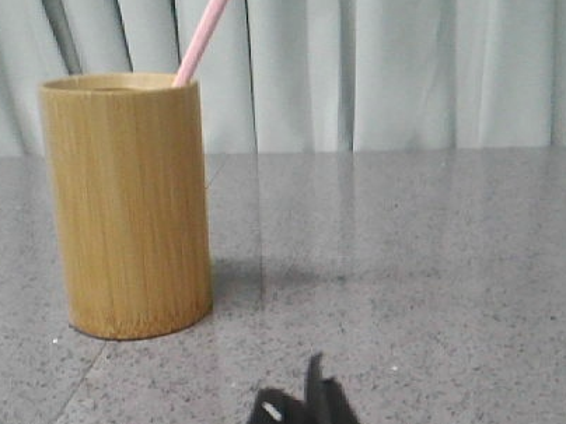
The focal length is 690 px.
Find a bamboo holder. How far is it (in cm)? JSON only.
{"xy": [122, 133], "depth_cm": 32.7}
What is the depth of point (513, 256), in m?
0.457
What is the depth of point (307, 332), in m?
0.367
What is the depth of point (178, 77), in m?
0.347
